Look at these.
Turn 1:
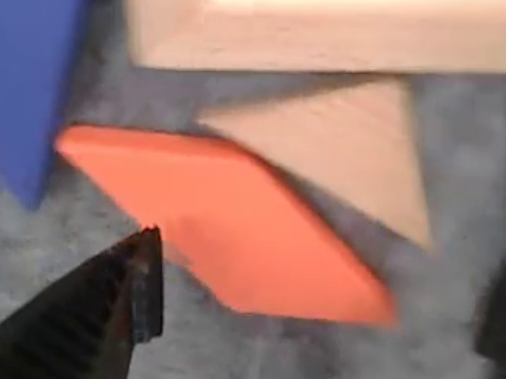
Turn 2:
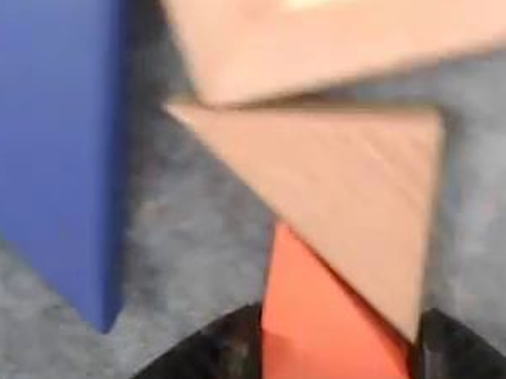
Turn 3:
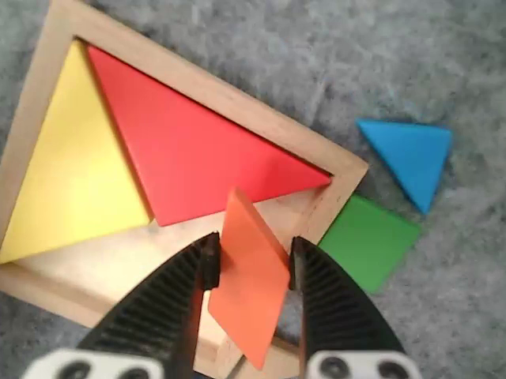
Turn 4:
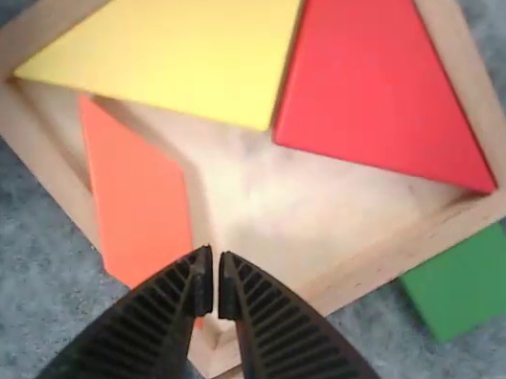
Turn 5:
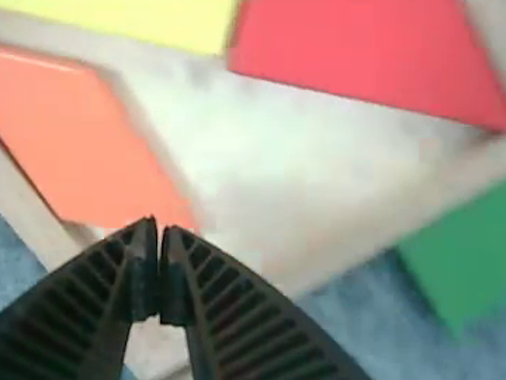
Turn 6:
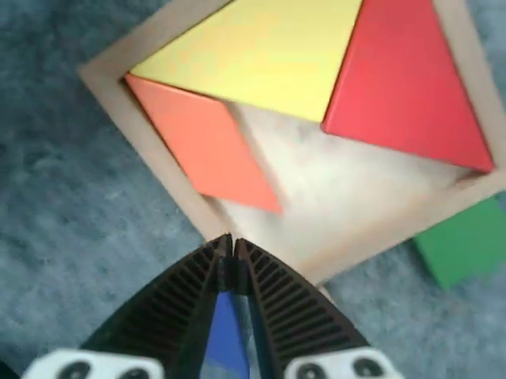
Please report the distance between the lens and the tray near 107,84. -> The tray near 107,84 sits about 12.9 centimetres away.
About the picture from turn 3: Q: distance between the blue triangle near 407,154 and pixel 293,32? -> 6.1 centimetres or so.
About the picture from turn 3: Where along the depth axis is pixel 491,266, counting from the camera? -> It's roughly 15.9 centimetres from the lens.
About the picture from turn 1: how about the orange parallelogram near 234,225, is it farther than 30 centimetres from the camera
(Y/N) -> N.
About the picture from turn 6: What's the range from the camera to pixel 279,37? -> Close to 12.2 centimetres.
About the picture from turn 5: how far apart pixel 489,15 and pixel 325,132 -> The distance is about 4.4 centimetres.
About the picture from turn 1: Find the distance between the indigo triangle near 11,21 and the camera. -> Depth: 11.2 centimetres.
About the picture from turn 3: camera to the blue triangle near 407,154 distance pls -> Estimated at 13.3 centimetres.
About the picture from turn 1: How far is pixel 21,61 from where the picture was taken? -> 11.6 centimetres from the camera.
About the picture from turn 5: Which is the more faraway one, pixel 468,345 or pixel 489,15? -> That's pixel 468,345.
